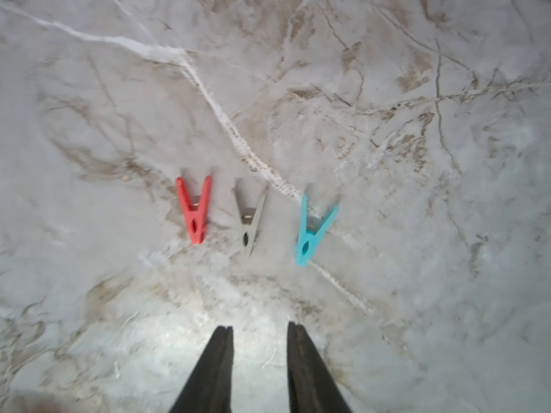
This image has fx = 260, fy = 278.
[INFO] remaining fingertip advance to the teal clothespin at (308, 238) (millimetres): 113
[INFO] the pale grey clothespin at (246, 231) depth value (millimetres): 221
[INFO] left/right shift for the pale grey clothespin at (246, 231) (millimetres): 14 to the left
